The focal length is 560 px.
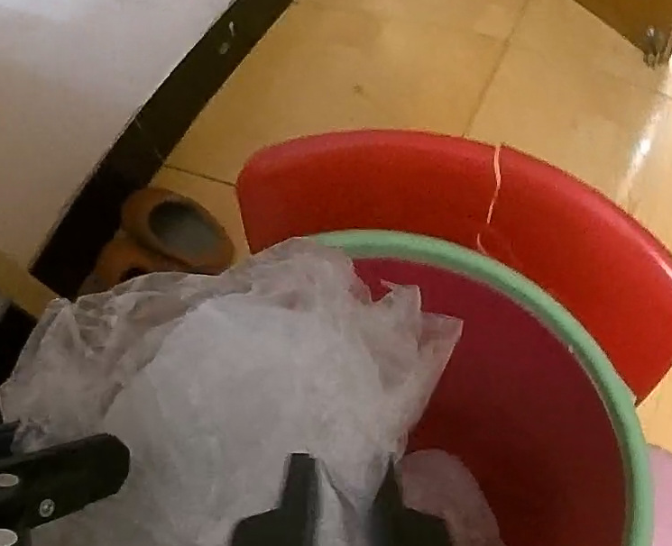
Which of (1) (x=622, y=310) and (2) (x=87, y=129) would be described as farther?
(2) (x=87, y=129)

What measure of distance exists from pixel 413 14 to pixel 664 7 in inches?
20.14

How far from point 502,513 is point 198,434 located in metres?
0.30

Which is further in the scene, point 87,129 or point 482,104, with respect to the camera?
point 482,104

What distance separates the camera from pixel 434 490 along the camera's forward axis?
0.39 meters

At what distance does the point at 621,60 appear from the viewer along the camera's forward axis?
0.93m

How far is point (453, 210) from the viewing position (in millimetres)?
299

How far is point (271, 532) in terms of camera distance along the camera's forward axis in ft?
0.30

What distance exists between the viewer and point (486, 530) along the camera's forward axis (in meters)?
0.37

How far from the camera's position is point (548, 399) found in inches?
11.00

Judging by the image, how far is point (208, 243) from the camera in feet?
2.81

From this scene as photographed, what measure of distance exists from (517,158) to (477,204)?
0.03 meters

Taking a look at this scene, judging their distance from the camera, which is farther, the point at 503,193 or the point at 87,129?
the point at 87,129

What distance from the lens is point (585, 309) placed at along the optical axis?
0.28 meters

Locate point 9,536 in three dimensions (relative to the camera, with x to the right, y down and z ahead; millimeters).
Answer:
(-63, 49, 84)

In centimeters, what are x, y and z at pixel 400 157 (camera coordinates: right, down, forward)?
(3.4, -6.3, 29.3)

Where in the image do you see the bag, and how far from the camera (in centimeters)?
(237,372), 15.9 centimeters

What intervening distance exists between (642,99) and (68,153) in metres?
1.00
